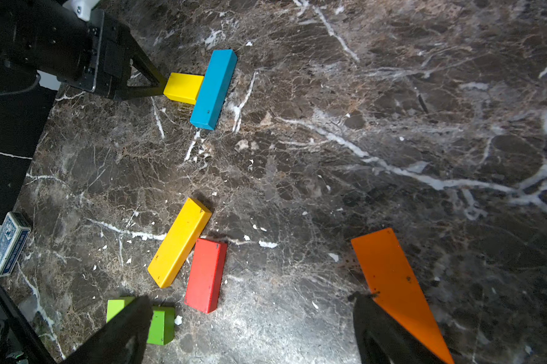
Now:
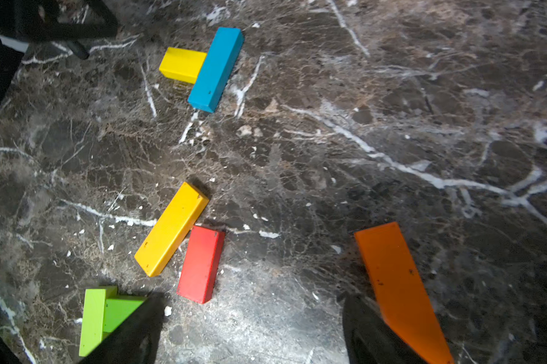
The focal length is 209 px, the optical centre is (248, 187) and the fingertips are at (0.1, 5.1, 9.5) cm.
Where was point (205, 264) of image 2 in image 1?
[208, 275]
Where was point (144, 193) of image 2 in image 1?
[155, 209]
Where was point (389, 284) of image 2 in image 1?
[386, 292]
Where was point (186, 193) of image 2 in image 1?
[190, 208]
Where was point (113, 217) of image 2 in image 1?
[130, 233]
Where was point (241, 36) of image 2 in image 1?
[234, 56]
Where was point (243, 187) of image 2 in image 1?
[242, 199]
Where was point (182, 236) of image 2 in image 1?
[188, 248]
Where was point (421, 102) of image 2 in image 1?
[414, 102]
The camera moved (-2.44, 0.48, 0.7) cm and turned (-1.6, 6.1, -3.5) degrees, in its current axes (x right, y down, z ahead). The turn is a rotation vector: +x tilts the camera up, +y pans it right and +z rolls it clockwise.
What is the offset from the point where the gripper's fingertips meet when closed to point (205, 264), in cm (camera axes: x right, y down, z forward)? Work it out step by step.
Same point in image 1: (208, 275)
Lens distortion: small
Without the rotation = (208, 275) rotated by (1.6, -6.1, 3.5) degrees = (180, 267)
Shift in x = 180 − 205 = -25 px
Pixels from centre = 180 − 248 = -68 px
Depth = (focal length × move right − pixels from centre × move ahead) / shift = (209 × (-2.44) − (-68) × 0.7) / (-25) = (-509.96 − (-47.6)) / (-25) = -462.36 / (-25) = 18.5 cm
Right of the camera ≈ -3.8 cm
Down from the camera ≈ 6.4 cm
Offset = (right, down, depth) − fingertips = (-3.8, 6.4, 18.5) − (0.1, 5.1, 9.5) = (-3.9, 1.3, 9.0) cm
Between the fingers? no
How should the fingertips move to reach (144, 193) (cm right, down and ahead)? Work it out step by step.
Same point in image 1: (155, 209)
Lens distortion: small
Without the rotation = (155, 209) rotated by (1.6, -6.1, 3.5) degrees = (126, 197)
Shift in x = 126 − 144 = -18 px
Pixels from centre = 126 − 248 = -122 px
Depth = (focal length × move right − pixels from centre × move ahead) / shift = (209 × (-2.44) − (-122) × 0.7) / (-18) = (-509.96 − (-85.4)) / (-18) = -424.56 / (-18) = 23.6 cm
Right of the camera = (x − centre x) × depth / focal length = (144 − 248) × 23.6 / 209 = -11.7 cm
Down from the camera = (y − centre y) × depth / focal length = (193 − 187) × 23.6 / 209 = 0.7 cm
Offset = (right, down, depth) − fingertips = (-11.7, 0.7, 23.6) − (0.1, 5.1, 9.5) = (-11.8, -4.4, 14.1) cm
Between the fingers? no
